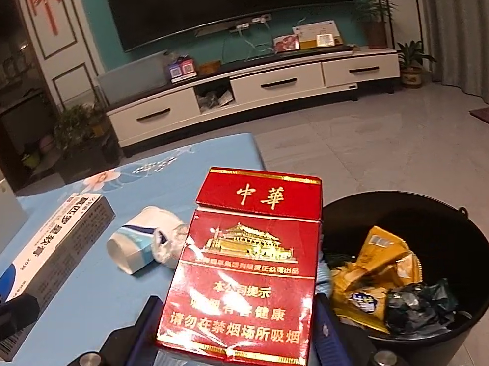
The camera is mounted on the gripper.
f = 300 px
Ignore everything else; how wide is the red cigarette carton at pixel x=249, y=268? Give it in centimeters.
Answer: around 5 cm
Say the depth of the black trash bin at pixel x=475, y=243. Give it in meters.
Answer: around 0.25 m
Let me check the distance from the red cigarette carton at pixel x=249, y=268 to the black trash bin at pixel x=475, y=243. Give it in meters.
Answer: around 0.29 m
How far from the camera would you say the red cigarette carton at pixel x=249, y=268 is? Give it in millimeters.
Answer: around 115 mm
